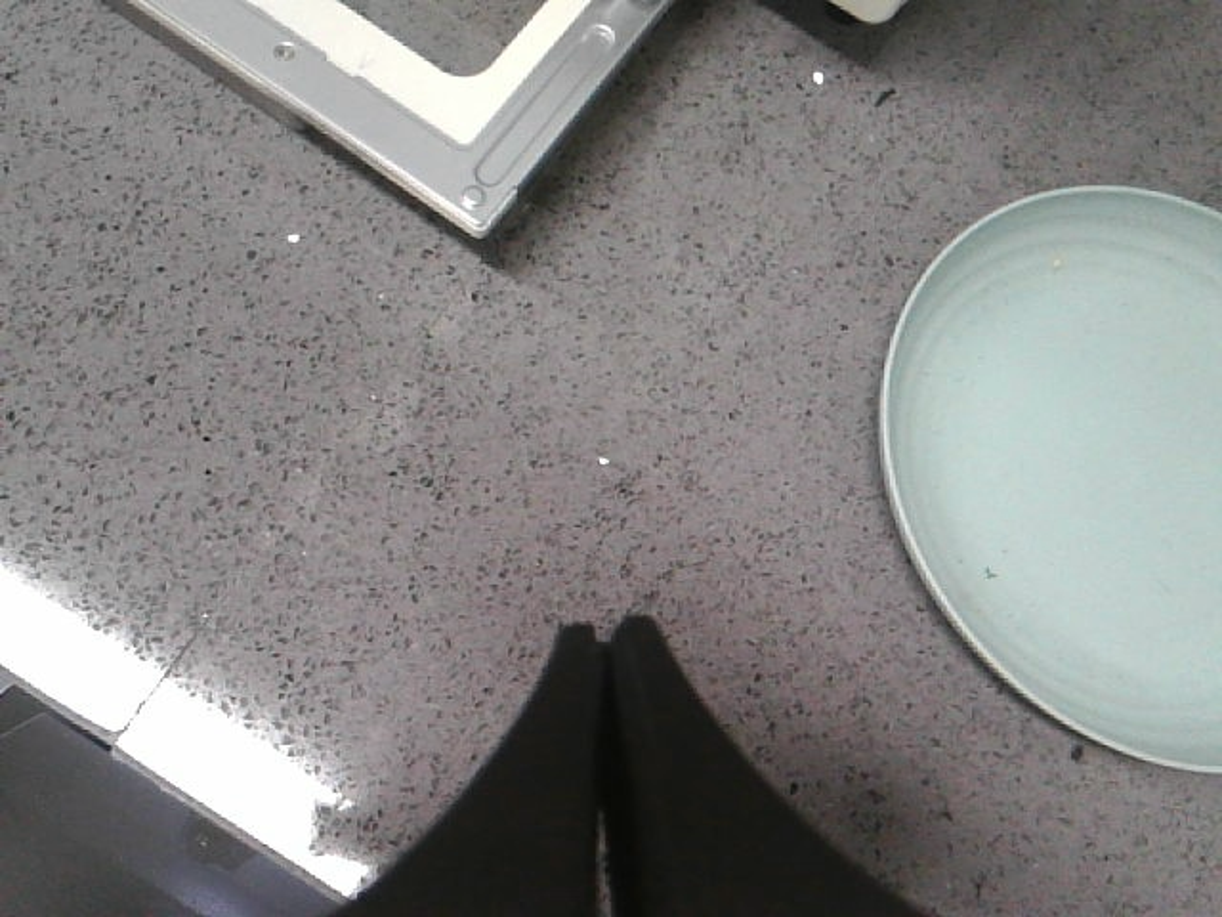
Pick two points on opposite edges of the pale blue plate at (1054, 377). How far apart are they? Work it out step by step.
Actual size ≈ 18.2 cm
Edge pixels: (1051, 193), (1051, 713)
Apparent size = 713 - 193 = 520 px
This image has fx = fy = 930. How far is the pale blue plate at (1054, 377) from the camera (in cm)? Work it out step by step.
Distance from the camera = focal length * actual size / apparent size = 930 * 18.2 / 520 = 32.5 cm
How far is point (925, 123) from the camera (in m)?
0.376
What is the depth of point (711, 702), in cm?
29.3
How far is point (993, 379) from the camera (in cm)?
34.0
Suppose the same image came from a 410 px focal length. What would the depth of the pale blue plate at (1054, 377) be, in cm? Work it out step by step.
Distance from the camera = focal length * actual size / apparent size = 410 * 18.2 / 520 = 14.3 cm
